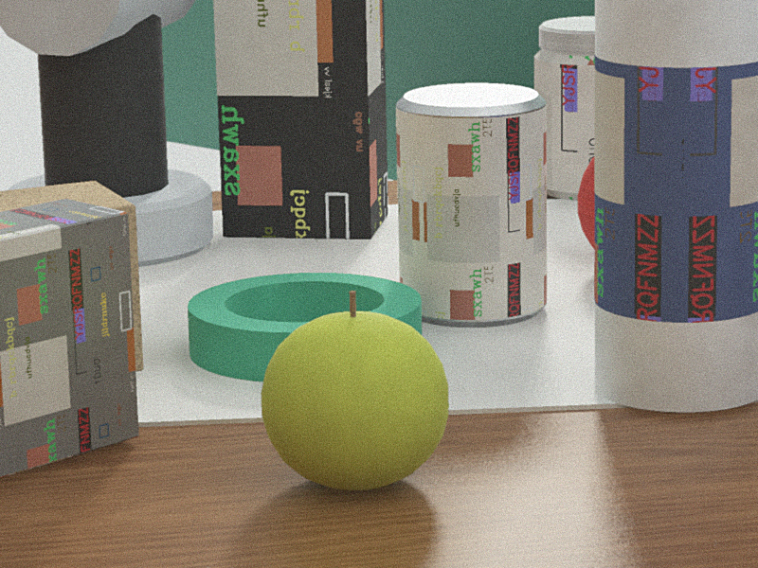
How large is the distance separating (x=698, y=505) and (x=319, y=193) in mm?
478

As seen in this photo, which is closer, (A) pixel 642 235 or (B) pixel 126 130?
(A) pixel 642 235

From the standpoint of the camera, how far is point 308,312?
1.147m

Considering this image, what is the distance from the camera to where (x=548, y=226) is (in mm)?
1352

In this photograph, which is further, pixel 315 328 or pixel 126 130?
pixel 126 130

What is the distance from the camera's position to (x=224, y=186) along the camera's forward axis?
1335 millimetres

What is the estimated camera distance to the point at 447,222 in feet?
3.702

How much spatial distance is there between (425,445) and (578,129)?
1.742 ft

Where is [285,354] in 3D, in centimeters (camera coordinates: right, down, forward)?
(-3.6, 2.7, 90.6)

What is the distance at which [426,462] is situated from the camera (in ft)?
3.129

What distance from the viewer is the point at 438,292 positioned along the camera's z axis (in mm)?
1140

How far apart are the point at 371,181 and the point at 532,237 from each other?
0.205 metres

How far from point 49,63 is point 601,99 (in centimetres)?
39.6

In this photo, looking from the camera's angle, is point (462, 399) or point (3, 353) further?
point (462, 399)

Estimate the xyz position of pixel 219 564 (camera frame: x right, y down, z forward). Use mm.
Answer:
(-58, 102, 847)

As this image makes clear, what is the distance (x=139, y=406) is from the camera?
1029mm

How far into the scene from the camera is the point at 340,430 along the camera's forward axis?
0.887 meters

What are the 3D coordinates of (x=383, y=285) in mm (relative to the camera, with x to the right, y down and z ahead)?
(2, 1, 1132)

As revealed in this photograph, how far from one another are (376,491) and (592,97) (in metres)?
0.529

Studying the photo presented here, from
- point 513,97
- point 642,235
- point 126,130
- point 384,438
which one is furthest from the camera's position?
point 126,130

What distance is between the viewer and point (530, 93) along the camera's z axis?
3.770ft

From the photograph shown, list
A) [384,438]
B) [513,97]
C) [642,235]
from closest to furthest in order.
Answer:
[384,438] → [642,235] → [513,97]

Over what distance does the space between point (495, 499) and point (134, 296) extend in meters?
0.241
